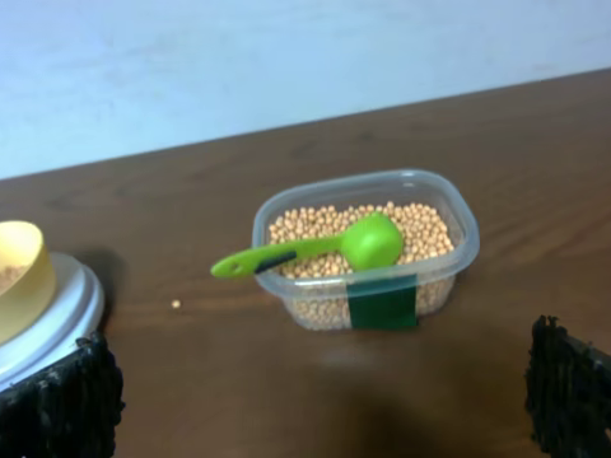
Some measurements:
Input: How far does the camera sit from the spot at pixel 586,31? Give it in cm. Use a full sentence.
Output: The spot at pixel 586,31 appears at a camera distance of 56.6 centimeters.
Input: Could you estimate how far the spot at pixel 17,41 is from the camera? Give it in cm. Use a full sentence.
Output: The z-distance from the camera to the spot at pixel 17,41 is 52.6 centimeters.
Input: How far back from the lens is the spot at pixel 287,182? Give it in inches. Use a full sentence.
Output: The range from the camera to the spot at pixel 287,182 is 19.6 inches.
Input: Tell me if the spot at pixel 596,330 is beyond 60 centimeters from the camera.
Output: no
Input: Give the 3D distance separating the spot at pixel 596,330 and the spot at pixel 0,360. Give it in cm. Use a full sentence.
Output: Measured in 3D, the distance from the spot at pixel 596,330 to the spot at pixel 0,360 is 42.9 centimeters.
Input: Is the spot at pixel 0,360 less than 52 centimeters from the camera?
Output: yes
